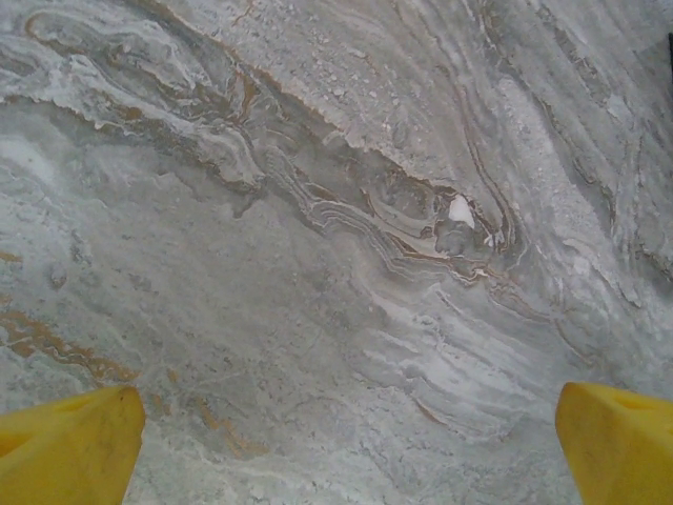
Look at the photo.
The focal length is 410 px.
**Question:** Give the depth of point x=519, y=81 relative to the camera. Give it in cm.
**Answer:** 30.6 cm.

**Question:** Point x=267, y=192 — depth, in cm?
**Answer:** 17.2 cm.

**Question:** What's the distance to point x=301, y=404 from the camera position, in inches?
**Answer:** 6.4 in.

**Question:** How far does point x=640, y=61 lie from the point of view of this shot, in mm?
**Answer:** 469 mm.

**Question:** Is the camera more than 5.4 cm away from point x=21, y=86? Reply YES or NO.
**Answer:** YES.

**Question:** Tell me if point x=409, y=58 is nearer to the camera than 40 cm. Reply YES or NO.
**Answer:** YES.

